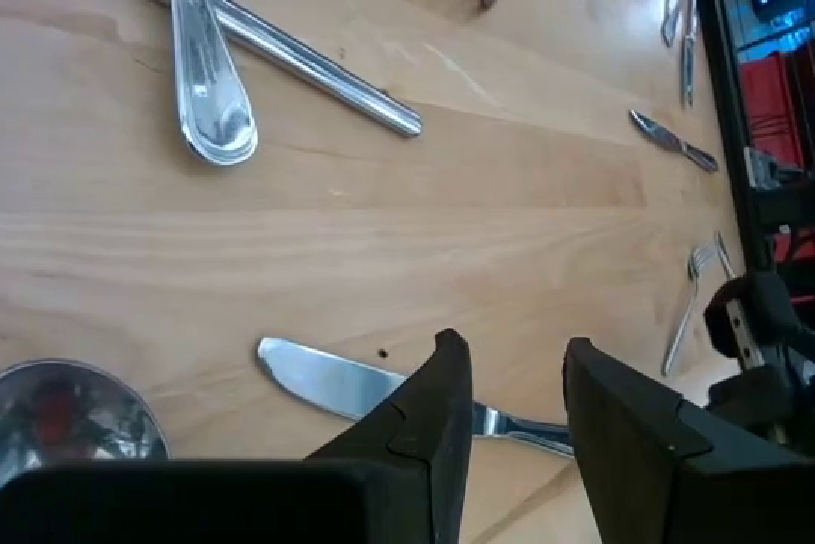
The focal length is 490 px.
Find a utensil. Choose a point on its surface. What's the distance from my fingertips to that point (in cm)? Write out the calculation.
Where the fingertips would meet: pixel (514, 362), depth ≈ 11.0 cm
Utensil: pixel (218, 126), depth ≈ 14.8 cm
Ahead = object depth − fingertip depth = 14.8 − 11.0 = 3.8 cm
Right of the fingertips ≈ -8.6 cm
Down from the fingertips ≈ -6.5 cm
Total distance = √(ahead² + right² + down²) = √(3.8² + (-8.6)² + (-6.5)²) = 11.4 cm
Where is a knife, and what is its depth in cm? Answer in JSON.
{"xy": [338, 384], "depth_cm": 17.2}
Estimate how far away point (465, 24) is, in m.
0.252
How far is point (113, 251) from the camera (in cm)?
12.9
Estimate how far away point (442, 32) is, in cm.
23.8
